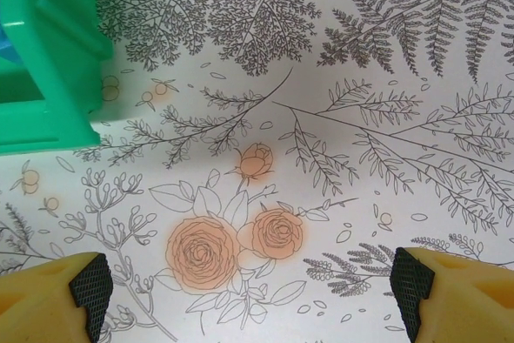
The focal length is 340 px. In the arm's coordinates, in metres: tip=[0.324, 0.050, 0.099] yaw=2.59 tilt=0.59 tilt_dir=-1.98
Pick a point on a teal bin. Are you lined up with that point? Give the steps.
Teal bin: pixel (36, 102)
Going straight down, the gripper lands at: (265, 228)
Error right in the picture ~ -0.097 m
Error up in the picture ~ 0.061 m
Picture right, in the arm's axes = (cos(yaw), sin(yaw)) = (cos(2.59), sin(2.59)) = (-0.852, 0.524)
Picture up, in the arm's axes = (-sin(yaw), cos(yaw)) = (-0.524, -0.852)
Move = error right * picture right + error up * picture up = -0.097 * (-0.852, 0.524) + 0.061 * (-0.524, -0.852) = (0.051, -0.103) m
Goal = tip + move = (0.324, 0.050) + (0.051, -0.103) = (0.375, -0.053) m
Length of the move = sqrt(0.051**2 + (-0.103)**2) = 0.115 m
Lined up (within 0.02 m)? 0.115 >= 0.02, so no
